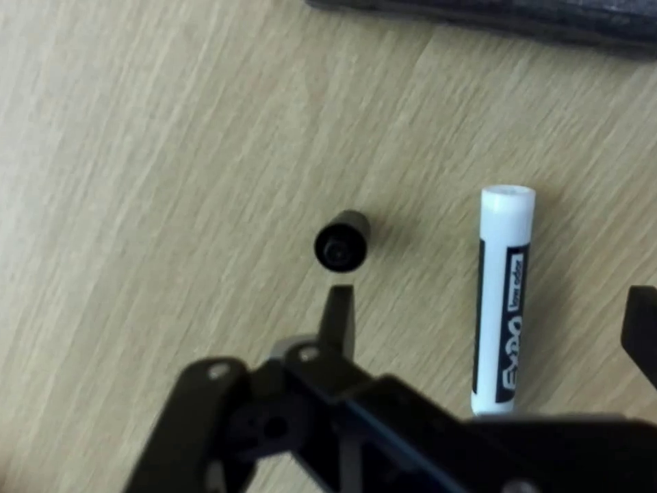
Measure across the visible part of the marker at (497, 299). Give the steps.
Physical span: about 1.7 cm
Edges: (477, 299), (524, 301)
Span in pixels = sqrt((524 - 477)^2 + (301 - 299)^2) = 47 px
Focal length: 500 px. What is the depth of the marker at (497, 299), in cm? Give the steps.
Depth = focal length * physical span / span in pixels = 500 * 1.7 / 47 = 18.1 cm
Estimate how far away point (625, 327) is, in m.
0.16
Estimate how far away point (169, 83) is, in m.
0.20
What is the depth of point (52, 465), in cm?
25.5
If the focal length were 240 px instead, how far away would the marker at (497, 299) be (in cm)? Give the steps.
Depth = focal length * physical span / span in pixels = 240 * 1.7 / 47 = 8.7 cm
